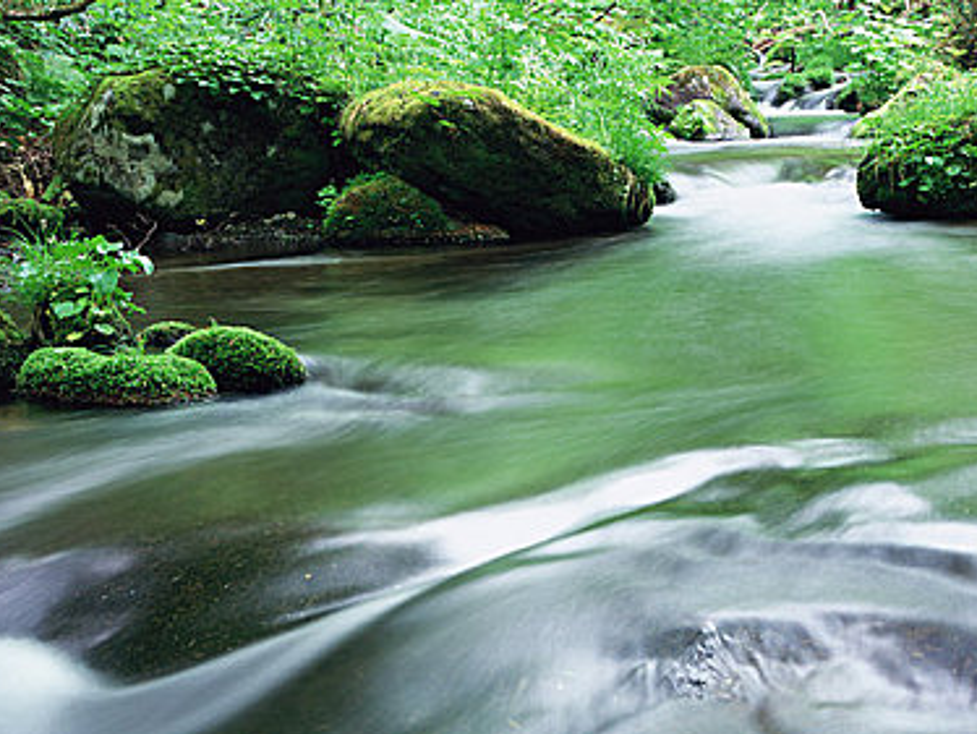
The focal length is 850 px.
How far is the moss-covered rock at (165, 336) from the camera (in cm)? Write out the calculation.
Endpoints: (146, 351), (189, 323)
Physical span ≈ 31.8 cm
Apparent span = √((189 − 146)² + (351 − 323)²) = 51 px
Depth = focal length × physical span ÷ apparent span = 850 × 31.8 ÷ 51 = 530.0 cm
